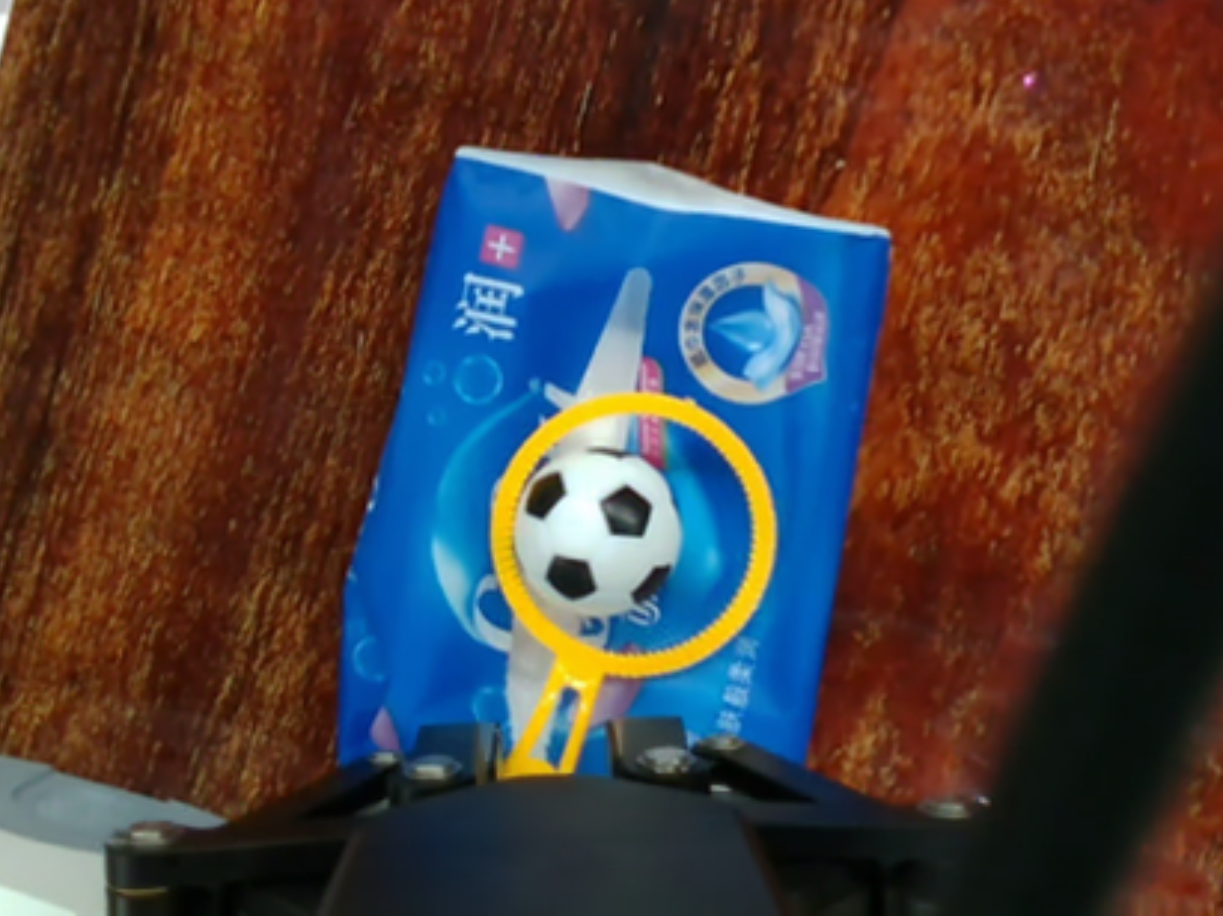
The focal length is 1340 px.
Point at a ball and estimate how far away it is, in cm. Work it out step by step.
Position in the image: (596, 524)
Edges: (598, 450), (598, 617)
Size in pixels = 617 - 450 = 167 px
Actual size: about 3.4 cm
Distance from the camera = focal length * actual size / size in pixels = 1340 * 3.4 / 167 = 27.3 cm
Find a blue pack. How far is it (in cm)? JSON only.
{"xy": [617, 272], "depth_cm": 28.4}
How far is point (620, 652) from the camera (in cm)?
28.5
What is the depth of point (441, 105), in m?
0.33
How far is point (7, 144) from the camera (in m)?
0.34
